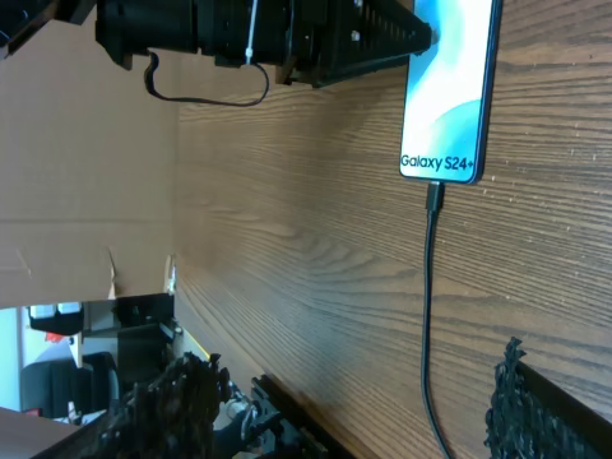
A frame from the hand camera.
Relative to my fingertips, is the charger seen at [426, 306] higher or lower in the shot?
higher

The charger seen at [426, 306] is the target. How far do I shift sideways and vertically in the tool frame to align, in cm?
right 5.2 / down 12.3

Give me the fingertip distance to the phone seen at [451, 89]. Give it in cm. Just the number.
24.9

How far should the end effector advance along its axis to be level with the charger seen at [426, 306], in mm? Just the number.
203

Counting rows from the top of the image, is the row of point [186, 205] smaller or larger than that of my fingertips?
smaller

